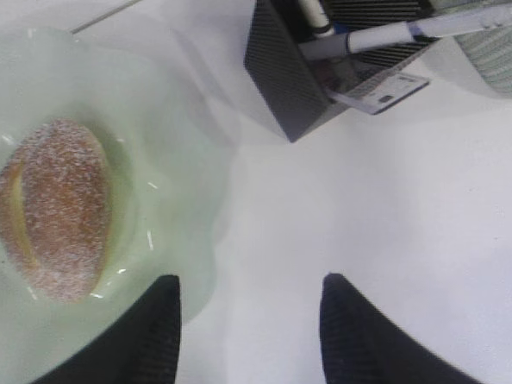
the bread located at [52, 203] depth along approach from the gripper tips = 119 millimeters.
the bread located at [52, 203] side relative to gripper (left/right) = Left.
